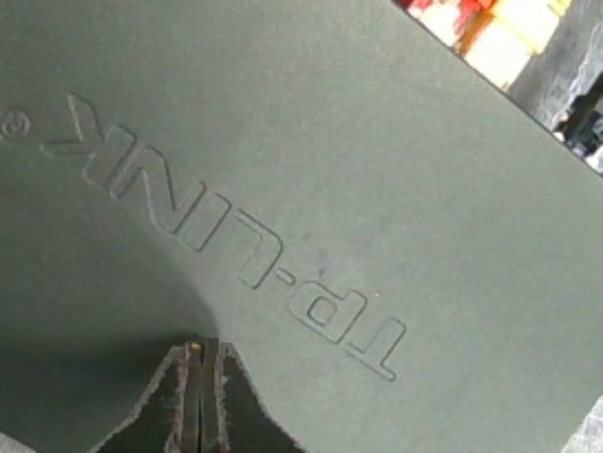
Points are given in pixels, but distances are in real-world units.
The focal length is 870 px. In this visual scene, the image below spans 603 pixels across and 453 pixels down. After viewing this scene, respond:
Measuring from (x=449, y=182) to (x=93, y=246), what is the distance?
64 millimetres

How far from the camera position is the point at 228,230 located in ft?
0.49

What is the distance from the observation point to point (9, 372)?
0.14 metres

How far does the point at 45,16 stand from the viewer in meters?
0.14

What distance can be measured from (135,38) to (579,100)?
0.10m

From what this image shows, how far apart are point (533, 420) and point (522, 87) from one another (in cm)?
7.4

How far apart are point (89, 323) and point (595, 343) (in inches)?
3.78

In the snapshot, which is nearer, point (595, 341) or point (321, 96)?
point (321, 96)

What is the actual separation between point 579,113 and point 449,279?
0.06m

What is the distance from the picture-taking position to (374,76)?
0.497 feet

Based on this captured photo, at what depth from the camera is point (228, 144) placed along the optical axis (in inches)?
5.77

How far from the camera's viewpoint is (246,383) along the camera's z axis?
0.12m

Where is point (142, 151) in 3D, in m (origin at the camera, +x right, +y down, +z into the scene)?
(-0.027, -0.012, 0.143)

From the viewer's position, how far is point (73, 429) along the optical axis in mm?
147

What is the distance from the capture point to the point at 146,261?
0.479ft

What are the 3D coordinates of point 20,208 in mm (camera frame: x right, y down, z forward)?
(-46, -3, 139)

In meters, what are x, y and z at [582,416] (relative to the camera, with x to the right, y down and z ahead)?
(0.054, 0.037, 0.173)

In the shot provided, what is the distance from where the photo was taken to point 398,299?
15.9 centimetres
